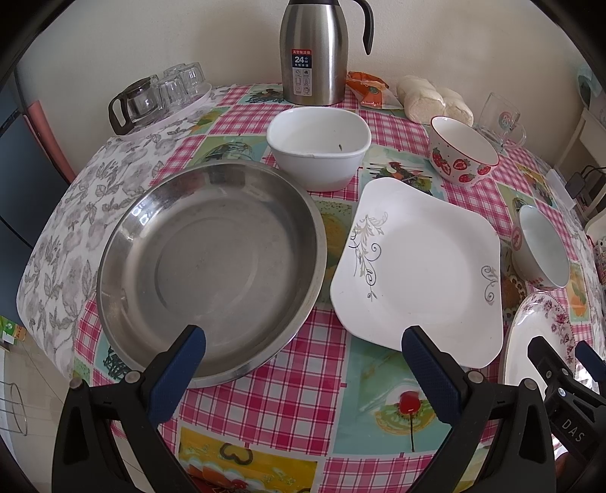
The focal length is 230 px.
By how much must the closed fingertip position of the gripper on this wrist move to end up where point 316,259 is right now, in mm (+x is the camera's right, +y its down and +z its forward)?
(11, -36, 48)

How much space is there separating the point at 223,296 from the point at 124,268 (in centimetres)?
12.6

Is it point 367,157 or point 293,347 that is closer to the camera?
point 293,347

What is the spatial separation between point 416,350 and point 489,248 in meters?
0.189

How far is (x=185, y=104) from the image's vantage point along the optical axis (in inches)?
15.19

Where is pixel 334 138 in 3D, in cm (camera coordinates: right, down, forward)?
(4.2, -16.0, 27.2)

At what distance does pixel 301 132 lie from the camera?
0.872ft

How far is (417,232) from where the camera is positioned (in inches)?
8.63

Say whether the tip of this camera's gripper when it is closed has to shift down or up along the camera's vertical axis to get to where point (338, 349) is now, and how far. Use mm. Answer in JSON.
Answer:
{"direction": "down", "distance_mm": 36}

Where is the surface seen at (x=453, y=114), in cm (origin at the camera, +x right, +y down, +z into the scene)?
(28.3, -27.2, 30.0)

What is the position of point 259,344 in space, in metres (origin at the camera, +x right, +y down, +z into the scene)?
(-0.032, 0.063, 0.166)

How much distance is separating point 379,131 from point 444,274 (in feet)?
0.843

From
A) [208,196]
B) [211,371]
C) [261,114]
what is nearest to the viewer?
[211,371]

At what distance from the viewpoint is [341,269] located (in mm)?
179

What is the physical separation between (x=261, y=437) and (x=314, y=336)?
0.094 meters

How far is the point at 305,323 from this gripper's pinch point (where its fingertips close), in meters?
0.058

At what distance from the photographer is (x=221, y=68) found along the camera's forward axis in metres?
0.428

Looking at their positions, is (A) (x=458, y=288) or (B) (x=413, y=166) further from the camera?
(B) (x=413, y=166)

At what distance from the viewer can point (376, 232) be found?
0.215m

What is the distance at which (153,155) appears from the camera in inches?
12.53

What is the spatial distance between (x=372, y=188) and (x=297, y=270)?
0.361 ft

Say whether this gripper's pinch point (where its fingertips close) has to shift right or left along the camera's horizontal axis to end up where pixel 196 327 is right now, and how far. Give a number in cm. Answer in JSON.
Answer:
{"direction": "left", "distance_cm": 4.8}

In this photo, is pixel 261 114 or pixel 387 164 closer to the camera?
pixel 387 164

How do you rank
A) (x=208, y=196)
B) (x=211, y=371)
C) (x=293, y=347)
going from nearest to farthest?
1. (x=211, y=371)
2. (x=293, y=347)
3. (x=208, y=196)

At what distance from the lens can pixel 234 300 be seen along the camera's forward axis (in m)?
0.196

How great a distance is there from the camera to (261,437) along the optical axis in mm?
137

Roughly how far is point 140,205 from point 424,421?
1.184 ft
